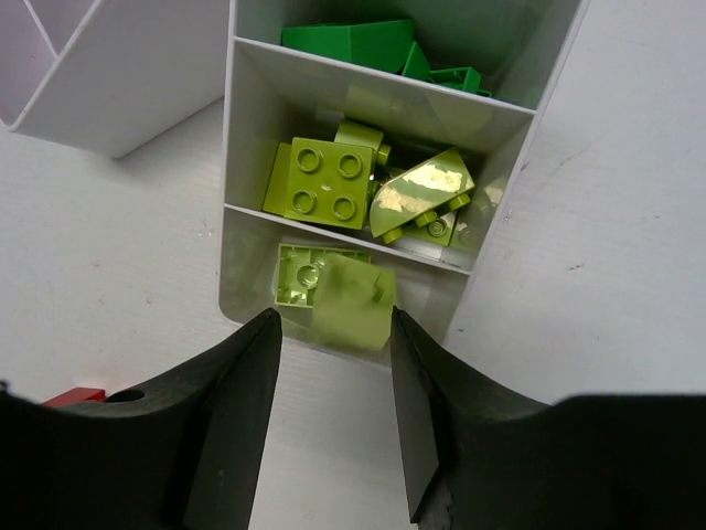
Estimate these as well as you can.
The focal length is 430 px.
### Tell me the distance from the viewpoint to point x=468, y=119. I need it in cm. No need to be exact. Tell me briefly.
From where the picture was taken, point x=468, y=119 is about 14 cm away.

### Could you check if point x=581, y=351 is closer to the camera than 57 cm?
Yes.

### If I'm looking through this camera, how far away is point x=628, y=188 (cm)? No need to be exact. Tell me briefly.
Along the camera's viewing axis, point x=628, y=188 is 23 cm out.

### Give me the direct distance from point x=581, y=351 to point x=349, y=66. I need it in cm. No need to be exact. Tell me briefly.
A straight line from point x=581, y=351 to point x=349, y=66 would be 20 cm long.

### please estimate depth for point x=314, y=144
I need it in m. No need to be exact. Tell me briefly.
The distance from the camera to point x=314, y=144 is 0.16 m.

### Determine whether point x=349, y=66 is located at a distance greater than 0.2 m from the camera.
No.

